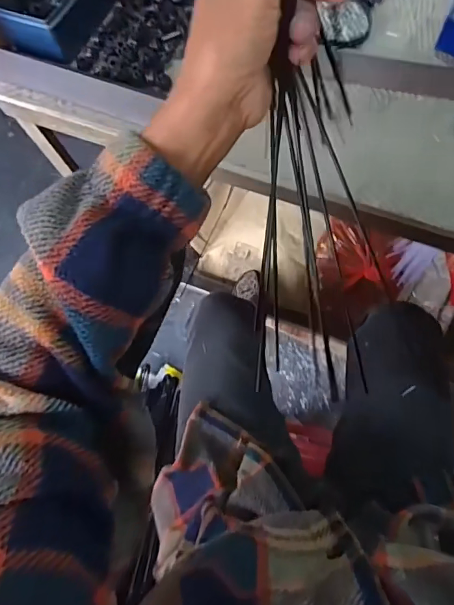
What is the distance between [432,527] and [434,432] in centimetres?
12.8

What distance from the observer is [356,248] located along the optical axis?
110.4 centimetres

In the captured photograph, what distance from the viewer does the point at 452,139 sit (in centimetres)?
46.0

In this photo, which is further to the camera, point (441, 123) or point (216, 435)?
point (216, 435)

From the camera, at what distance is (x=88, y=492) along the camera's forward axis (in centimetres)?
25.5

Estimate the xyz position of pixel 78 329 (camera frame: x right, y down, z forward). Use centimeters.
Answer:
(-7.4, 1.2, 23.5)

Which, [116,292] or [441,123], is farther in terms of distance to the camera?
[441,123]

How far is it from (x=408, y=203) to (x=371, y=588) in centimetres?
34.3

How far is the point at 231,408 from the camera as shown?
0.600 m

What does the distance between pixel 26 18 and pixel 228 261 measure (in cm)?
76.7

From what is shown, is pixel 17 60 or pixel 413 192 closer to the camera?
pixel 413 192

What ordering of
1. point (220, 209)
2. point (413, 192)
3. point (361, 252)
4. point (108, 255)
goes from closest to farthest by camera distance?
point (108, 255), point (413, 192), point (361, 252), point (220, 209)

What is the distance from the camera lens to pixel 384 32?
53.1 centimetres

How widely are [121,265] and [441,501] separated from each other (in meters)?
0.484

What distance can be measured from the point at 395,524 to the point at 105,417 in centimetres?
32.5

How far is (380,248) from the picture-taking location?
3.675ft

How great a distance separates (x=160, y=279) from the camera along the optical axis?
0.853 ft

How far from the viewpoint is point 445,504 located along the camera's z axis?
51.7 cm

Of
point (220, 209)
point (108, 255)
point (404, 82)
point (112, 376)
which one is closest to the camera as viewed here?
point (108, 255)

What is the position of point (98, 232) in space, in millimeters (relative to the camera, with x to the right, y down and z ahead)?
(-64, -37, 226)

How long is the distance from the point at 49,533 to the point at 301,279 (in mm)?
1010

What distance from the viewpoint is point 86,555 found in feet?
0.804

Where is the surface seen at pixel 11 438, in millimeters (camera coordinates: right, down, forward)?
(-103, 64, 234)
